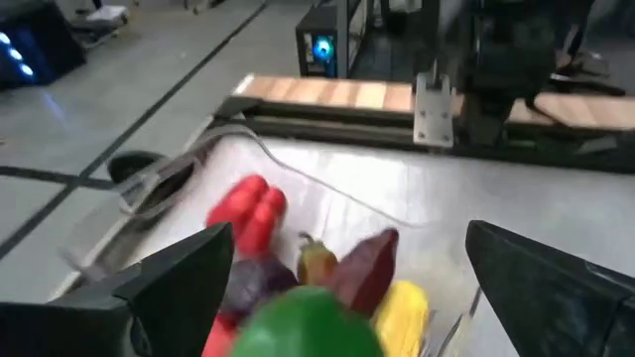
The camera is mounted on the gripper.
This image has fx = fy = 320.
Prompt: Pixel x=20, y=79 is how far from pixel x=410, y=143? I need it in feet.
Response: Roughly 10.4 ft

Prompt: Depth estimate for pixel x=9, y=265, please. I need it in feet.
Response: Roughly 4.2 ft

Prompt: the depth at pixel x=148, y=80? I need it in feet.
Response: Roughly 7.7 ft

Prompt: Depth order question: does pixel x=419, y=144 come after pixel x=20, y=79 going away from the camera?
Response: No

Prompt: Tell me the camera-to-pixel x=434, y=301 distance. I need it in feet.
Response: Roughly 0.9 ft

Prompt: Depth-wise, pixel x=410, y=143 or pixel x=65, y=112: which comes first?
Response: Pixel x=410, y=143

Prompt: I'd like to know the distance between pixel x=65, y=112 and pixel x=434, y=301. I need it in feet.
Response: Roughly 8.6 ft

